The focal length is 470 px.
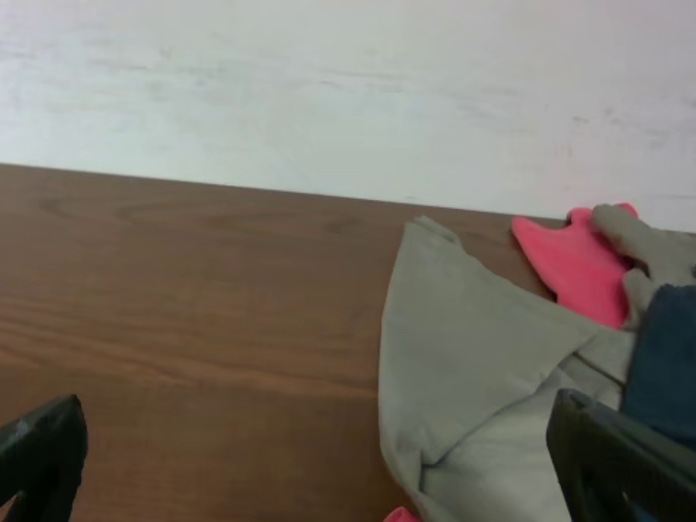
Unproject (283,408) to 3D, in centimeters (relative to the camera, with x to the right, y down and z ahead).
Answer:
(-4.3, 9.6, 30.6)

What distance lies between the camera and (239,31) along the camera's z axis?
51.0 centimetres

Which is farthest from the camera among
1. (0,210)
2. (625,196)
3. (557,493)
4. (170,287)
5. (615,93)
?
(625,196)

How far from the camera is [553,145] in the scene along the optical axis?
22.57 inches

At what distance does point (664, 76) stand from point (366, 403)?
49.8 cm

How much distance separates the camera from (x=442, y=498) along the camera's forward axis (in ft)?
0.81

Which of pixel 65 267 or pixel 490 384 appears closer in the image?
pixel 490 384

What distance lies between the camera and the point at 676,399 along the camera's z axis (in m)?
0.31

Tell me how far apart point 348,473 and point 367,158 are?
15.64 inches

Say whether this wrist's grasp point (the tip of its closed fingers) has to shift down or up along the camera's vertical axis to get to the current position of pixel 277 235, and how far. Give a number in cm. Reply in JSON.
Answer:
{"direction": "up", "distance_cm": 6.2}

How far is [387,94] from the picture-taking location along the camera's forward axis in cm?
54.4

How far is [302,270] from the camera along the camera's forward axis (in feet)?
1.48

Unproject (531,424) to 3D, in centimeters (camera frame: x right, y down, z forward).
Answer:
(11.0, 9.8, 29.2)

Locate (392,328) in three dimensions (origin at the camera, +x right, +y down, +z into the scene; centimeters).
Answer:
(3.4, 5.3, 37.3)

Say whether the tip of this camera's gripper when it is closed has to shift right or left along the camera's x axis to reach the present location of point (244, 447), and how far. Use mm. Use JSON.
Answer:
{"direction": "left", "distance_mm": 55}

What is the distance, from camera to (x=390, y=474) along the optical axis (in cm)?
27.6

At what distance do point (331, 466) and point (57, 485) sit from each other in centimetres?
21.1

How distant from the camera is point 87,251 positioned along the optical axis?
1.421ft

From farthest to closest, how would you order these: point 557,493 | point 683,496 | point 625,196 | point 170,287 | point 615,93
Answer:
point 625,196 > point 615,93 > point 170,287 > point 557,493 > point 683,496

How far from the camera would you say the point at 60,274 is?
39.6 cm

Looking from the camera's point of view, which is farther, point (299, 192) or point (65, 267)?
point (299, 192)

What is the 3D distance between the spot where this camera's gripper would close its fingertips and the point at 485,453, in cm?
21.4

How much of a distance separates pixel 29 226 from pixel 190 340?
0.836ft

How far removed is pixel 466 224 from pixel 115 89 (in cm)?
45.1

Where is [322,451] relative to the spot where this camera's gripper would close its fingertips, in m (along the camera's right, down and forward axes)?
(-0.008, 0.080, 0.188)

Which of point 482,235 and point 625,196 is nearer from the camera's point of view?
point 482,235

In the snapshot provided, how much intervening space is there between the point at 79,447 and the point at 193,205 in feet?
1.58
